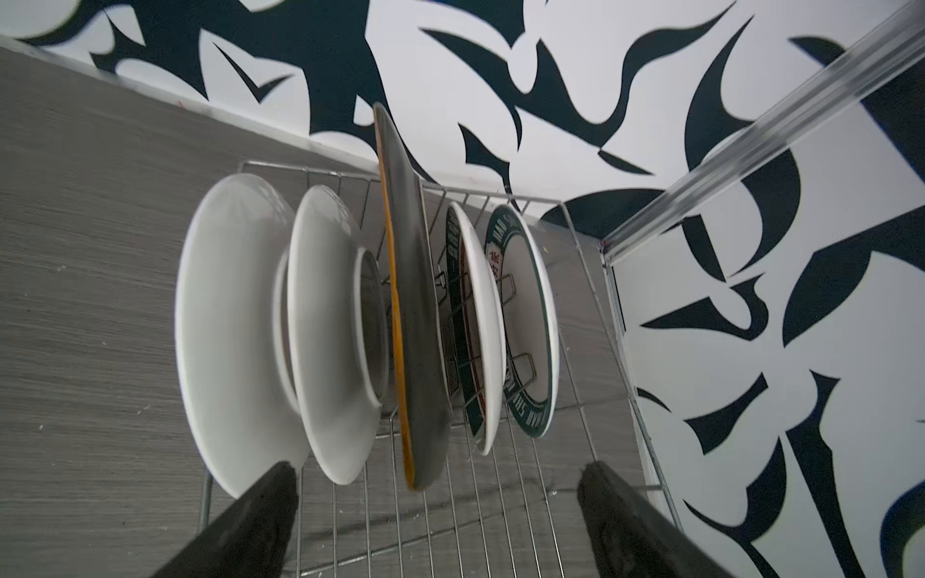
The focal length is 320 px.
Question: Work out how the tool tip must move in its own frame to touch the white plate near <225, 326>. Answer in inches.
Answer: 3.9 inches to the left, 0.3 inches up and 2.7 inches forward

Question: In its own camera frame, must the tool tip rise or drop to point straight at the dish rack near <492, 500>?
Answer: Down

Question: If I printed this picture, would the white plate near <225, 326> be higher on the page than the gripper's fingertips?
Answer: Yes

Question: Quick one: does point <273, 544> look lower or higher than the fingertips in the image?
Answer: Lower

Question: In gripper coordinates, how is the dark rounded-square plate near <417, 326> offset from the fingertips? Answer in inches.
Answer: 0.4 inches to the left, 0.3 inches up and 2.5 inches forward

